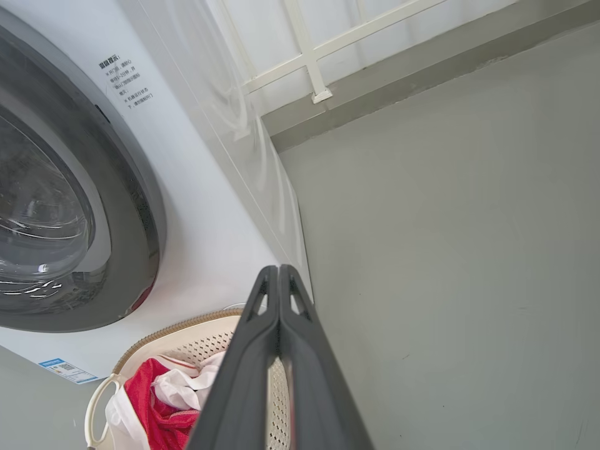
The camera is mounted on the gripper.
Q: Tell me how far into the scene the spot at x=34, y=249 sits, measured from the camera.
[a] 5.4 in [b] 9.6 in [c] 17.2 in [d] 3.0 in
A: [c]
Q: Find the real distance, not the image one, between the spot at x=34, y=249 and the spot at x=434, y=390.
[a] 25.0 in [b] 14.2 in [c] 43.9 in [d] 77.1 in
A: [a]
Q: Please tell me the depth of the spot at x=299, y=21 as seen from the camera.
[a] 146.7 in [b] 40.3 in [c] 61.9 in [d] 95.3 in
A: [b]
Q: How much distance separates the camera from the spot at x=537, y=114?
[a] 28.9 in [b] 14.1 in
A: [a]
Q: From this vantage point, how far off is the spot at x=480, y=45?
[a] 66.0 in [b] 23.2 in [c] 111.3 in [d] 39.1 in
A: [d]
